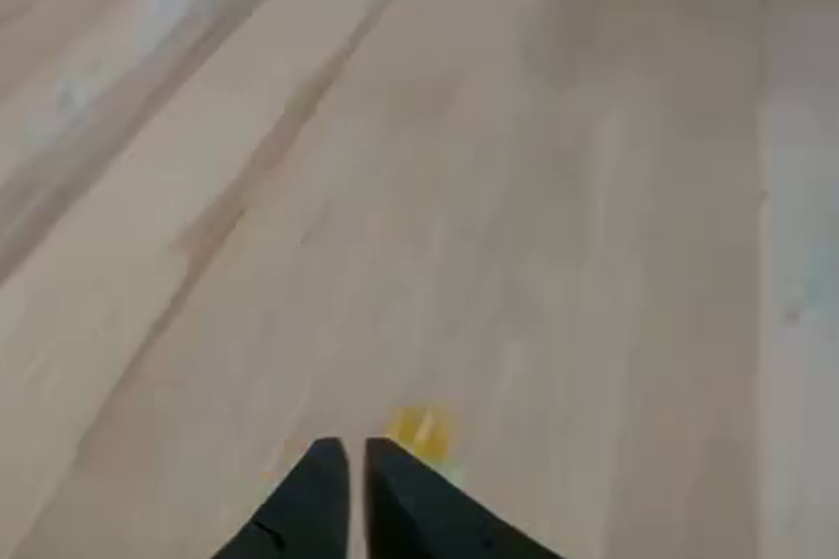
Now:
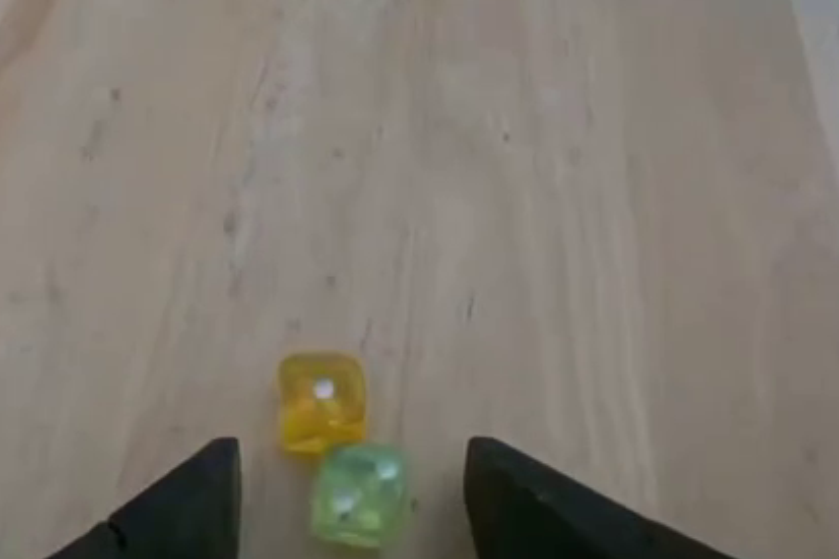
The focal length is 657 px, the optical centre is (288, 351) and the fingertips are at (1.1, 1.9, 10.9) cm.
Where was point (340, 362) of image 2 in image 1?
[435, 414]
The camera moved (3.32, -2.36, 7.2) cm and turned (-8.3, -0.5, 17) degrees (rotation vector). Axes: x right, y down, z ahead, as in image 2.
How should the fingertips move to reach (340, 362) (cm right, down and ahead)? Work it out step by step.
Match in image 1: (435, 414)
Lens distortion: small
With the camera's turn undone = (435, 414) rotated by (8.3, 0.5, -17) degrees = (439, 273)
Shift in x = 439 - 340 = 99 px
Pixels from centre = 439 - 288 = 151 px
Depth = (focal length × move right - pixels from centre × move ahead) / shift = (657 × 3.32 - 151 × 7.2) / 99 = (2181.24 - 1087.2) / 99 = 1094.04 / 99 = 11.1 cm
Right of the camera = (x - centre x) × depth / focal length = (340 - 288) × 11.1 / 657 = 0.9 cm
Down from the camera = (y - centre y) × depth / focal length = (362 - 351) × 11.1 / 657 = 0.2 cm
From the fingertips = (right, down, depth) - fingertips = (0.9, 0.2, 11.1) - (1.1, 1.9, 10.9) = (-0.2, -1.7, 0.2) cm
Would the fingertips close on that exact spot? maybe
